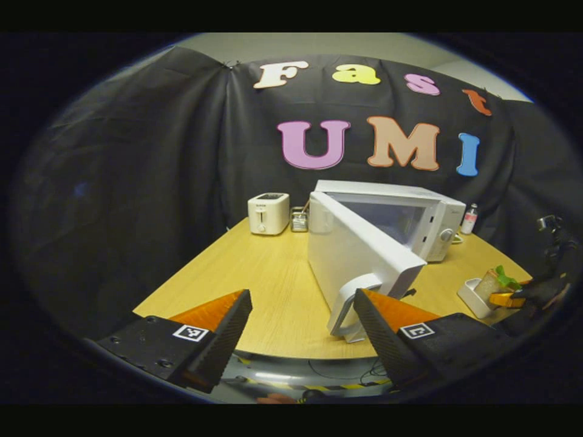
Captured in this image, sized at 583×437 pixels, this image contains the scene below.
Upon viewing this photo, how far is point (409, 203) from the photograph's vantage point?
410 mm

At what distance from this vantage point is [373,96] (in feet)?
2.059

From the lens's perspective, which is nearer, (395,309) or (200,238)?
(395,309)

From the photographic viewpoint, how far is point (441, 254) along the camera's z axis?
0.432 m

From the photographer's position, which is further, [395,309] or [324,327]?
[324,327]

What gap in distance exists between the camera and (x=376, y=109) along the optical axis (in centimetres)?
65.2

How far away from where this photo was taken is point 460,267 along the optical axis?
0.422 meters

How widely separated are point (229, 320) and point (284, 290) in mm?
346

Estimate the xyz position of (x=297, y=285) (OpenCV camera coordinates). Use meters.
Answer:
(0.014, 0.180, 0.433)

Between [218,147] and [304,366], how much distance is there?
3.193ft

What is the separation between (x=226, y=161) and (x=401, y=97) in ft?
2.935

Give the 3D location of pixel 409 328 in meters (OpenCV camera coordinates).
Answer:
(0.056, 0.060, 0.066)

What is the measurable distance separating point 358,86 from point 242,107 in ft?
1.762

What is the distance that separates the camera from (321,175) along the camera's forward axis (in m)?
0.813

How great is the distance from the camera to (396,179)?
750 mm

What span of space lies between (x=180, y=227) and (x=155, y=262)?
0.200 meters

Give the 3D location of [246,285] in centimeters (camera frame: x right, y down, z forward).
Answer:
(-10.9, 18.2, 43.2)

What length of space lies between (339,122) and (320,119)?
0.079 metres

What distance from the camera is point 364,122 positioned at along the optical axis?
2.258 feet

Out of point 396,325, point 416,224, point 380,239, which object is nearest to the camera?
point 396,325

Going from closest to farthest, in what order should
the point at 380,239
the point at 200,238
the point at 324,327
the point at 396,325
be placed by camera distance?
1. the point at 396,325
2. the point at 380,239
3. the point at 324,327
4. the point at 200,238

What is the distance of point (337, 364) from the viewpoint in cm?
22.0

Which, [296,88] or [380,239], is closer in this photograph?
[380,239]
